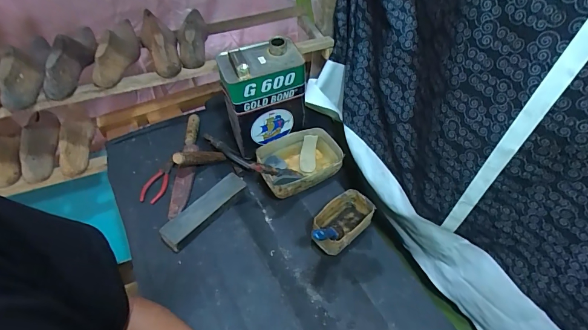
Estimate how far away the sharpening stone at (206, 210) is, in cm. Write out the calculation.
Opposite edges: (165, 243), (236, 175)
True span ≈ 20.3 cm
Apparent span = √((236 - 165)² + (243 - 175)²) = 98 px
Focal length ≈ 340 px
Distance from the camera = focal length × true span / apparent span = 340 × 20.3 / 98 = 70.4 cm
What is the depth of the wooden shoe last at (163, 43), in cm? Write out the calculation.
Opposite edges: (144, 9), (176, 75)
True span ≈ 16.6 cm
Apparent span = √((176 - 144)² + (75 - 9)²) = 73 px
Distance from the camera = focal length × true span / apparent span = 340 × 16.6 / 73 = 77.3 cm
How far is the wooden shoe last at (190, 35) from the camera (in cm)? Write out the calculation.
Opposite edges: (193, 9), (193, 69)
True span ≈ 14.0 cm
Apparent span = 69 - 9 = 60 px
Distance from the camera = focal length × true span / apparent span = 340 × 14.0 / 60 = 79.3 cm
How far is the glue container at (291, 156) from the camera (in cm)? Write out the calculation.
Opposite edges: (262, 177), (338, 144)
True span ≈ 18.8 cm
Apparent span = √((338 - 262)² + (177 - 144)²) = 83 px
Distance from the camera = focal length × true span / apparent span = 340 × 18.8 / 83 = 77.0 cm
